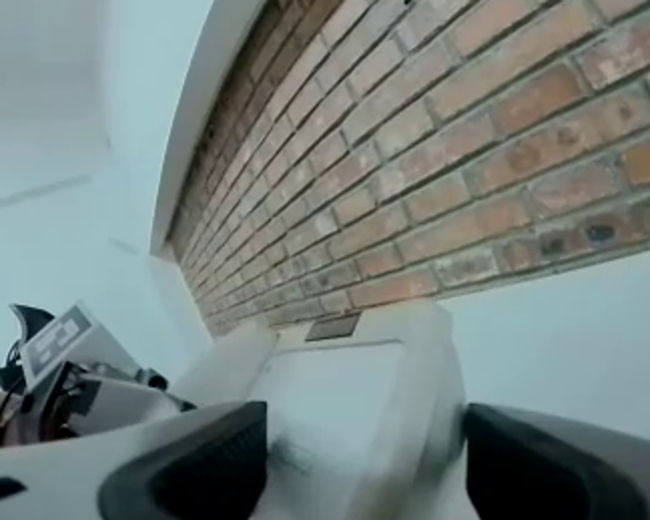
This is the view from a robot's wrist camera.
Depth estimate for the surface at (x=548, y=101), please. Tell me briefly. It's about 264 mm away.
I'd like the distance from the camera to the surface at (x=241, y=31). Tell me briefly. It's about 564 mm away.
farther from camera: the surface at (x=530, y=370) or the surface at (x=285, y=235)? Tell me briefly. The more distant is the surface at (x=285, y=235).
What's the camera's distance to the surface at (x=265, y=83)? Tell me briefly. It's 640 mm away.
What is the distance between the camera and the surface at (x=590, y=344)? Tell me briefly. About 179 mm.
From the surface at (x=590, y=344), how far is the surface at (x=548, y=101)? Tell me briefly. Around 267 mm, point to point.
How far does the surface at (x=632, y=326) lie from the point of view of this shot? Tell me briefly. About 160 mm from the camera.
Not the pixel distance, the real one: how far is the surface at (x=530, y=370) from the surface at (x=632, y=326)? Tell me briefly. Estimated: 90 mm.
